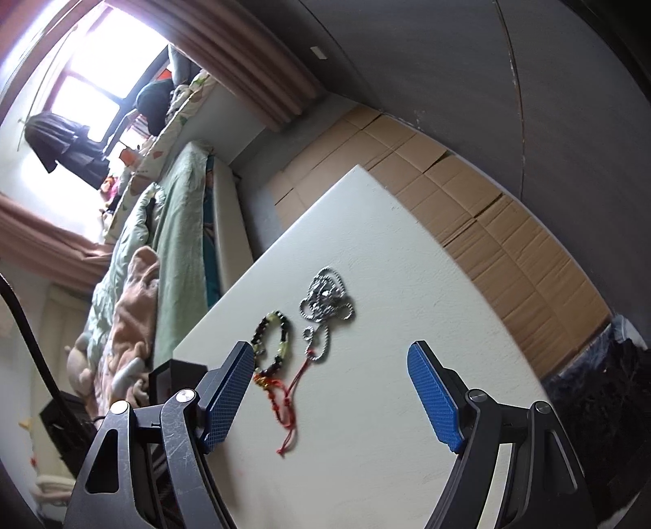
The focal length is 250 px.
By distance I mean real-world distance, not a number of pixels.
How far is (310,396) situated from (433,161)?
80.2 cm

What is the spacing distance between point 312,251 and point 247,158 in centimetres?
158.7

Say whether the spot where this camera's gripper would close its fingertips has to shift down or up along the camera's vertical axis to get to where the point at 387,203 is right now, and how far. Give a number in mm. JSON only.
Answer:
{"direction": "up", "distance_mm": 108}

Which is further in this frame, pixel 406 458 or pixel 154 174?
pixel 154 174

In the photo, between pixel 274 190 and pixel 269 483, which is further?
pixel 274 190

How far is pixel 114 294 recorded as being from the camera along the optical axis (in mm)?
754

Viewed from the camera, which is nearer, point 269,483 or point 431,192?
point 269,483

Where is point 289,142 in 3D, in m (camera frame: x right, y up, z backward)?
(-0.231, 0.809, -1.307)

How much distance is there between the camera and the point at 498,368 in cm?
12.7

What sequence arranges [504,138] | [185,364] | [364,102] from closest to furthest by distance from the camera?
[185,364] → [504,138] → [364,102]

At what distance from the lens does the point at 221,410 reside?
0.073m

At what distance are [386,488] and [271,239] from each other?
3.381 ft

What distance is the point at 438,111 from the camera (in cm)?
56.6

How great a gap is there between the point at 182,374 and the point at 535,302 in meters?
0.689

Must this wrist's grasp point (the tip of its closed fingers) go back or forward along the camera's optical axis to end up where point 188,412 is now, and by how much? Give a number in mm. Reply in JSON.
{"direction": "back", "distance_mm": 65}

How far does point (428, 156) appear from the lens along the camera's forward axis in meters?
0.736

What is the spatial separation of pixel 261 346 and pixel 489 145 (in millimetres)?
671

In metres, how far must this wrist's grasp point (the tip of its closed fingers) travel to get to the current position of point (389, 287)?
0.087

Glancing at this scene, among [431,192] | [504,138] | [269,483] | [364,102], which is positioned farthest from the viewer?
[364,102]

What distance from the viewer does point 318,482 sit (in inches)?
6.64

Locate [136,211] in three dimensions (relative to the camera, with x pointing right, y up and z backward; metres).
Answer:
(-0.772, 0.275, -0.756)

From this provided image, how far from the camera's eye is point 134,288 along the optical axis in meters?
0.522

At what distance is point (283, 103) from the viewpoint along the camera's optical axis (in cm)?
120.4

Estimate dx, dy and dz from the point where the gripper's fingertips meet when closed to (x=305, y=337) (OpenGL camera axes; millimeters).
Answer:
(-23, -17, -99)

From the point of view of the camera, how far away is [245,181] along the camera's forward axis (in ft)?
4.696

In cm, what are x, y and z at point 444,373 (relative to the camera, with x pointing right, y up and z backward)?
(4.4, -3.5, -8.4)

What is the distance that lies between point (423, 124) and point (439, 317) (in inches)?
33.17
